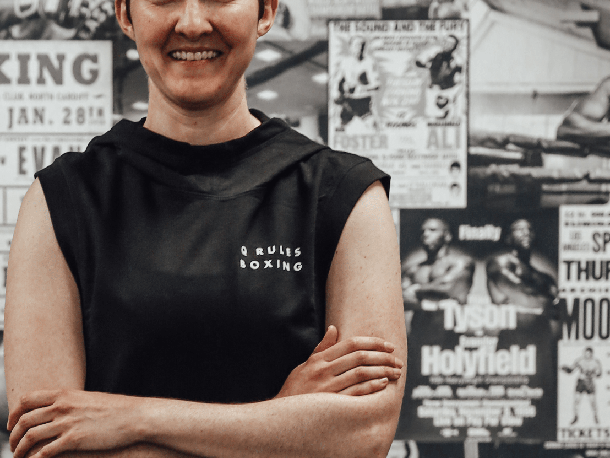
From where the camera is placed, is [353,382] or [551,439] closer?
[353,382]

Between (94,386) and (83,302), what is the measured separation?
0.12 m

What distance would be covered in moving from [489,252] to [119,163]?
1114 millimetres

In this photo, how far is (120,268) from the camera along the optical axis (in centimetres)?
111

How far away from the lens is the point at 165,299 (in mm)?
1097

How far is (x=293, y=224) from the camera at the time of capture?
1.18 m

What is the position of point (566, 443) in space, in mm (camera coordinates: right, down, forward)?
(610, 505, 2094)

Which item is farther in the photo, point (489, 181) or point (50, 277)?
point (489, 181)

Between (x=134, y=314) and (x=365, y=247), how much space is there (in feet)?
1.11

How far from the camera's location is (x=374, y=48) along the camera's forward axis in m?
2.00

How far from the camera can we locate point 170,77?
45.0 inches

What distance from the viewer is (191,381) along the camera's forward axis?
113cm

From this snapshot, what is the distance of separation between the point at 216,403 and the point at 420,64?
1.15 metres

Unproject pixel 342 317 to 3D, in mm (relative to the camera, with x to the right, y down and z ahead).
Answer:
(51, 124, 1196)

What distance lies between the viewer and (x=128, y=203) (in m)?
1.16

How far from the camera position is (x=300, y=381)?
1147mm

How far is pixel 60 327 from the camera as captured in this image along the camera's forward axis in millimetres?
1126

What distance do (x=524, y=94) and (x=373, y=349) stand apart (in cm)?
109

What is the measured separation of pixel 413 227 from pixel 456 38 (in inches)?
18.0

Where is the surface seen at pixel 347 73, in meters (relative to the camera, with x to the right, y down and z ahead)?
(0.10, -0.37, 1.99)

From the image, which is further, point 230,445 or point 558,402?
point 558,402
